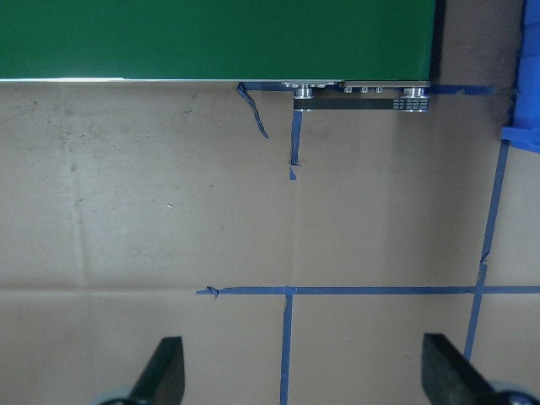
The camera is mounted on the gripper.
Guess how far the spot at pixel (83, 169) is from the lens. 43.4 cm
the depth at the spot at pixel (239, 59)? 34.5 cm
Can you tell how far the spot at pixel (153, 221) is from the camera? 45.2 cm
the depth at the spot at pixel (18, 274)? 46.3 cm
